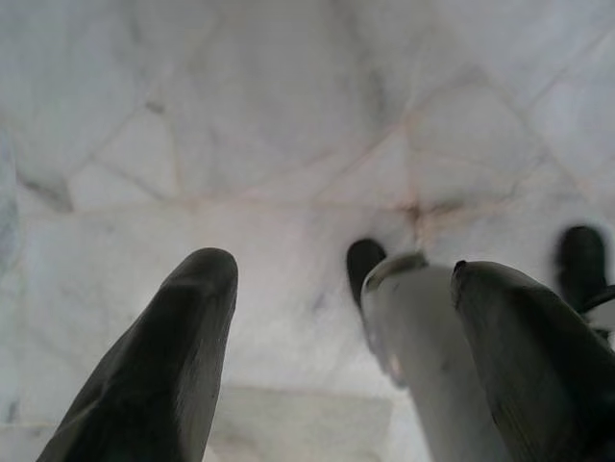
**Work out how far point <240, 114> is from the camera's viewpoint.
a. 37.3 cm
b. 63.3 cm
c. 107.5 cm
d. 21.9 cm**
b

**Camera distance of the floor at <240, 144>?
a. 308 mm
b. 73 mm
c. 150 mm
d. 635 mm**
d

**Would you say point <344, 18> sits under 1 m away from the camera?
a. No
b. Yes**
b

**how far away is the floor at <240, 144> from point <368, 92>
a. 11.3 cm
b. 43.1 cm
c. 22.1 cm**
c

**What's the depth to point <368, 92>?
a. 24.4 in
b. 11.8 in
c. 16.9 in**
a

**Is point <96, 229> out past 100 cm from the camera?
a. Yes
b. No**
b

